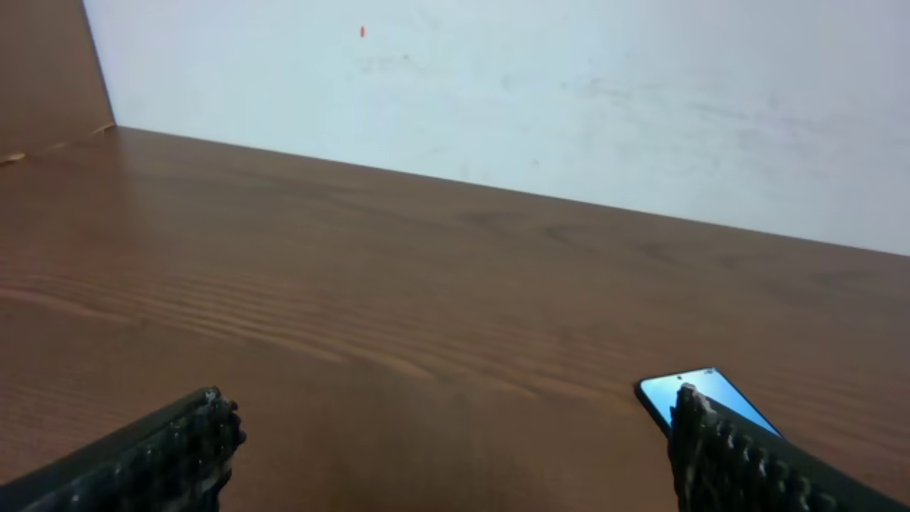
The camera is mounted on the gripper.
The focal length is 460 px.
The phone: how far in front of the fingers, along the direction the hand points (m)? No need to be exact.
0.18m
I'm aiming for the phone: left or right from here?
right
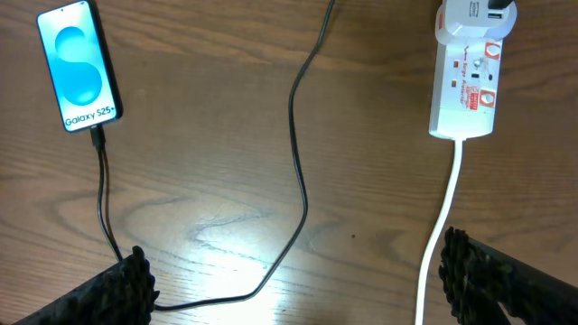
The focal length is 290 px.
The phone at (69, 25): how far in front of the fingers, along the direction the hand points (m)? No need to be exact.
0.32m
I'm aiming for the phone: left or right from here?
left
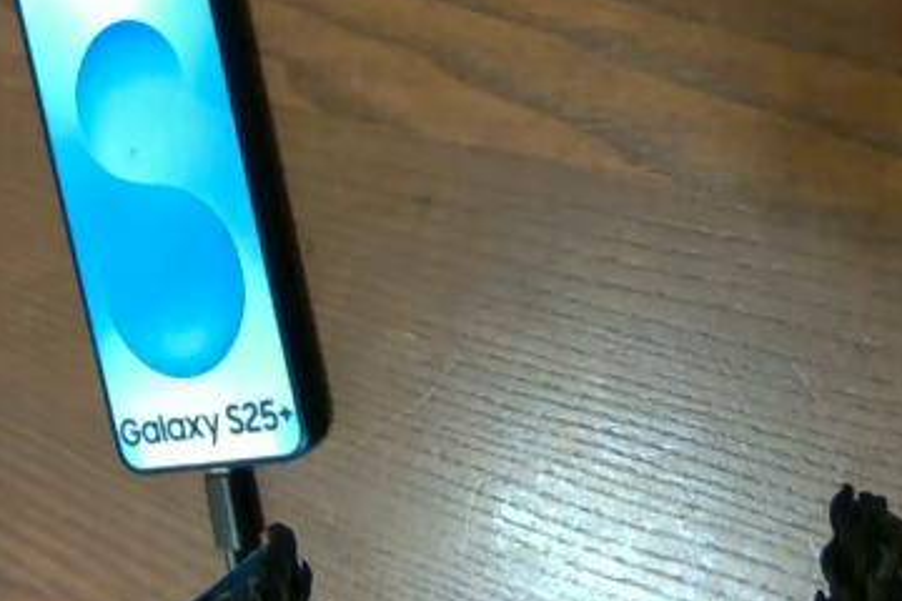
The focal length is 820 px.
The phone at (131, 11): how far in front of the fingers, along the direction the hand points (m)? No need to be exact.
0.16m
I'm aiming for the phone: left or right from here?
left
